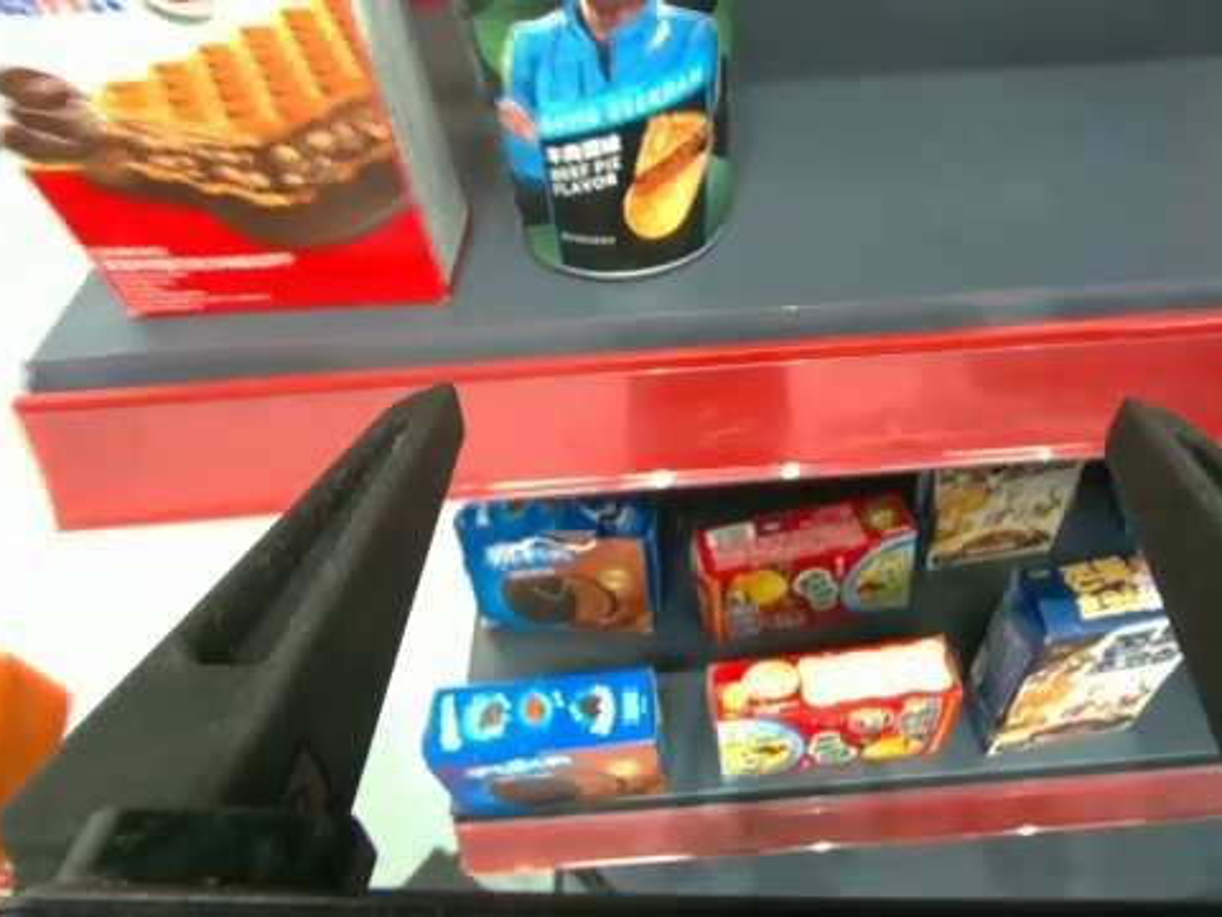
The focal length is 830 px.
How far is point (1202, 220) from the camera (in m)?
0.255
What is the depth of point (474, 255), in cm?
25.7
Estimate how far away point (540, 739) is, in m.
0.483
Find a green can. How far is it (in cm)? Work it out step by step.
Position in the image: (617, 128)
Edges: (502, 138), (726, 138)
Size in pixels = 726 − 502 = 224 px
True size ≈ 6.1 cm
Depth = focal length × true size ÷ size in pixels = 830 × 6.1 ÷ 224 = 22.6 cm
